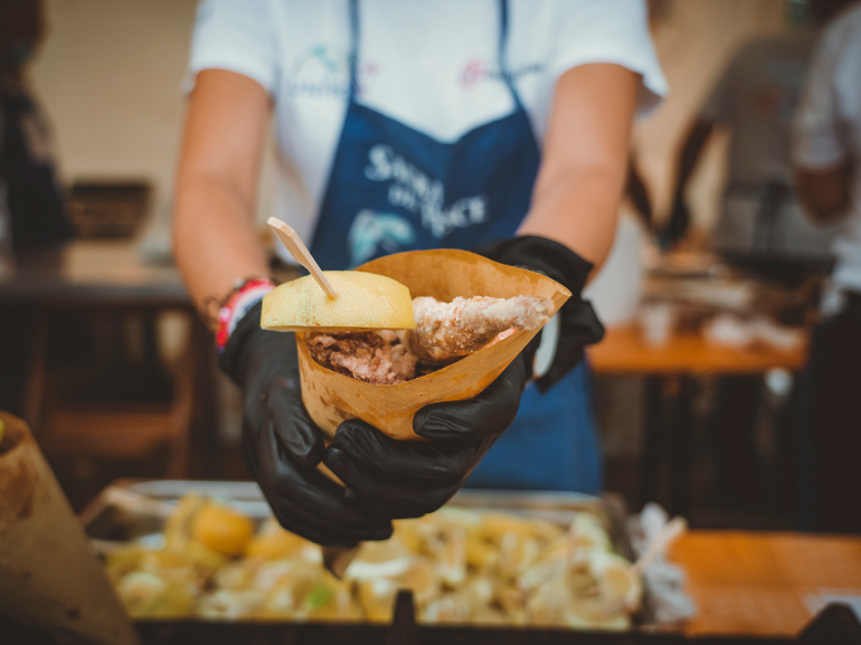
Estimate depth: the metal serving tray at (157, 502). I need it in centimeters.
The camera's distance to the metal serving tray at (157, 502) comes out to 61.7 cm.

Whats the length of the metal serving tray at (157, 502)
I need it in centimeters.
Based on the photo, the length of the metal serving tray at (157, 502) is estimated at 48.3 cm.

